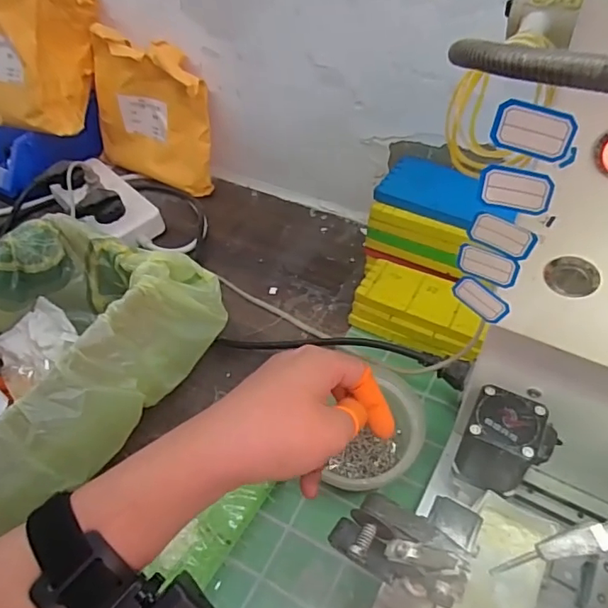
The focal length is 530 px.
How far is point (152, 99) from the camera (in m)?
0.618
